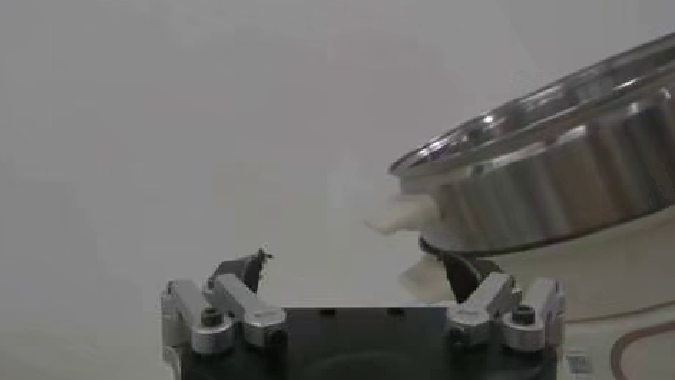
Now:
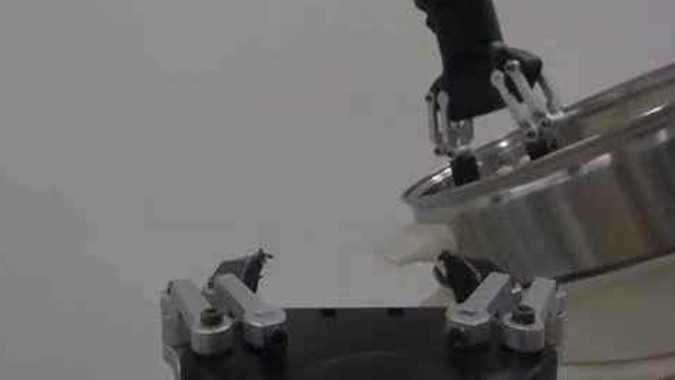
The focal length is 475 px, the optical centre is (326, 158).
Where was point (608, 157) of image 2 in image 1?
[583, 128]
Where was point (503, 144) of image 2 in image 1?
[488, 119]
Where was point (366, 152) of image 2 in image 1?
[355, 127]
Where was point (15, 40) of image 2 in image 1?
[2, 14]
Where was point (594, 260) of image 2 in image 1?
[567, 226]
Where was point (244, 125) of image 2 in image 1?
[234, 100]
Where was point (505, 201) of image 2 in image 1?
[486, 171]
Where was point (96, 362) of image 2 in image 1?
[92, 331]
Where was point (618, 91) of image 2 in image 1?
[599, 67]
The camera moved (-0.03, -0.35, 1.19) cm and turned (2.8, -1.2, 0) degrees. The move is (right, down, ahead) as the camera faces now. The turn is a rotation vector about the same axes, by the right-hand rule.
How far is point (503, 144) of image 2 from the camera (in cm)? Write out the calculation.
Match in image 1: (488, 119)
Lens distortion: small
With the camera's turn undone = (488, 119) rotated by (-2.8, 1.2, 0) degrees = (499, 142)
Disparity in x = 499 - 503 = -4 px, too small to triangulate
Depth ≈ 49.8 cm
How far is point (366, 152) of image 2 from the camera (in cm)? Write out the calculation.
Match in image 1: (355, 127)
Lens distortion: small
With the camera's turn undone = (355, 127) rotated by (-2.8, 1.2, 0) degrees = (365, 150)
Disparity in y = 150 - 152 = -2 px, too small to triangulate
Depth ≈ 67.4 cm
